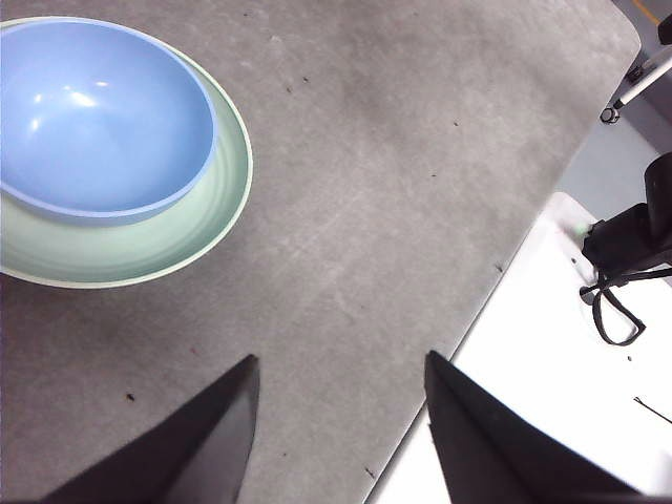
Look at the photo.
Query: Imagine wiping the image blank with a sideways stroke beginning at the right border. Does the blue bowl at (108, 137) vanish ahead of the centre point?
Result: no
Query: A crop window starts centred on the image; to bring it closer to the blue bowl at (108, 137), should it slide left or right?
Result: left
